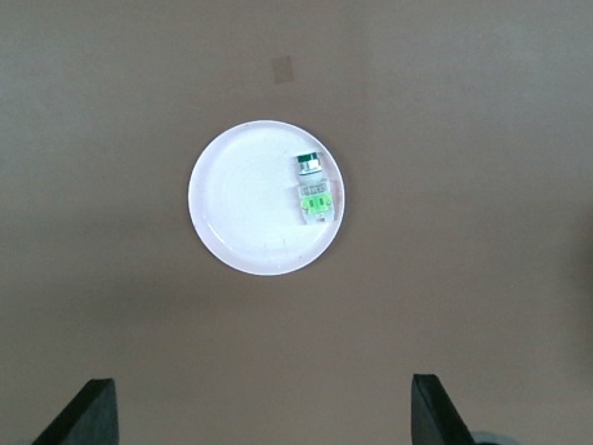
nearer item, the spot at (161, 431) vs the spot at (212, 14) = the spot at (212, 14)
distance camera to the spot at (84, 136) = 0.60m
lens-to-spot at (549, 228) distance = 0.60m
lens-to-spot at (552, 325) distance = 0.62m
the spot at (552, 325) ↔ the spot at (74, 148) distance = 0.63m
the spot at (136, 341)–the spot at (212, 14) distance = 0.41m
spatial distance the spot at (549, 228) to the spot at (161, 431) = 0.56m
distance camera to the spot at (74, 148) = 0.60m
